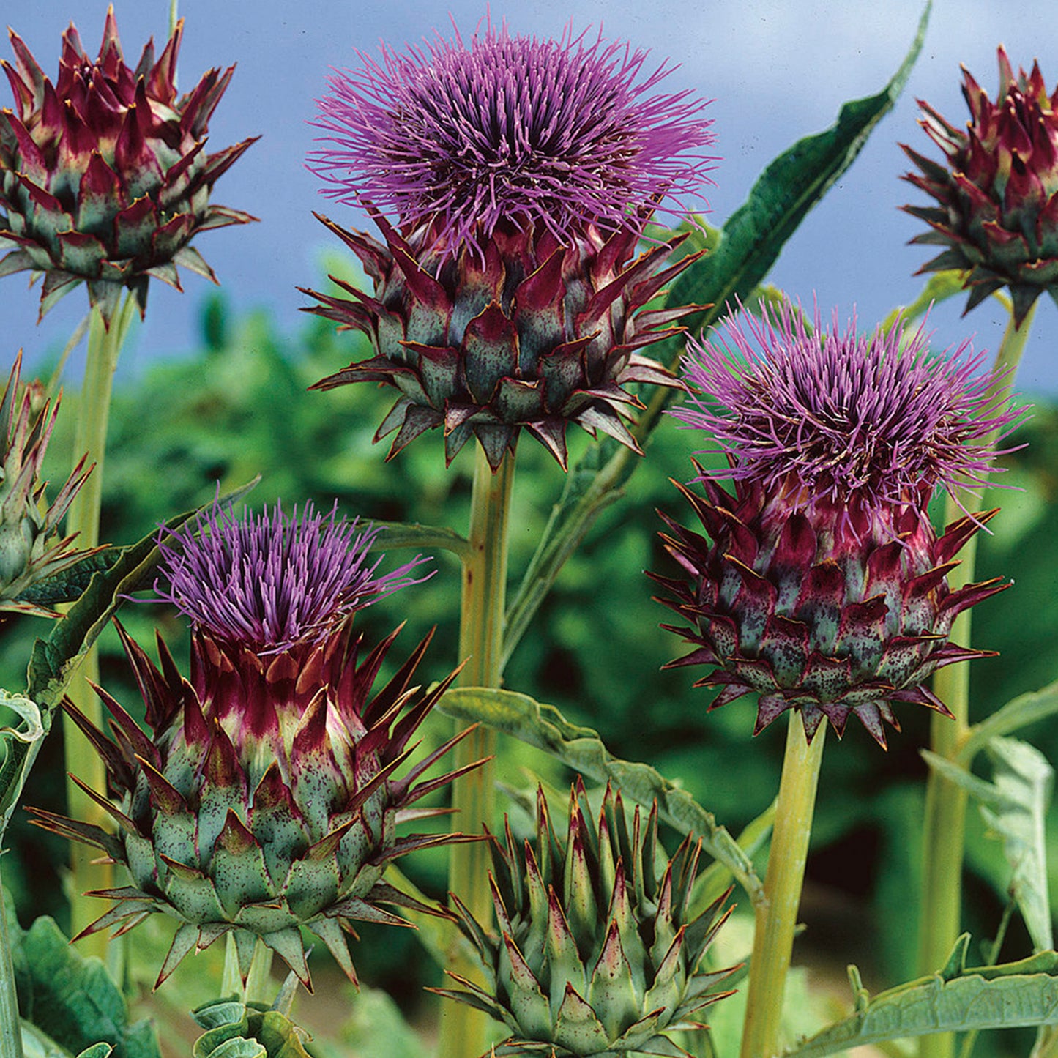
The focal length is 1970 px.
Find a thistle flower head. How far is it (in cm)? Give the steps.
Location: (829, 516)
Edge pixels: (807, 732), (851, 323)
Size in the image = sqrt((851 - 807)^2 + (732 - 323)^2) = 411 px
Actual size: about 7.7 cm
Depth = focal length * actual size / size in the image = 1970 * 7.7 / 411 = 36.9 cm
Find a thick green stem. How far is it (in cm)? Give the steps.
Location: (89, 670)
Edge pixels: (83, 950), (99, 315)
Size in the image = sqrt((99 - 83)^2 + (950 - 315)^2) = 635 px
Actual size: about 13.6 cm
Depth = focal length * actual size / size in the image = 1970 * 13.6 / 635 = 42.2 cm
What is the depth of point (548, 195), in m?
0.361
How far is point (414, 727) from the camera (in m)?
0.368
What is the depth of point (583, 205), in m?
0.367
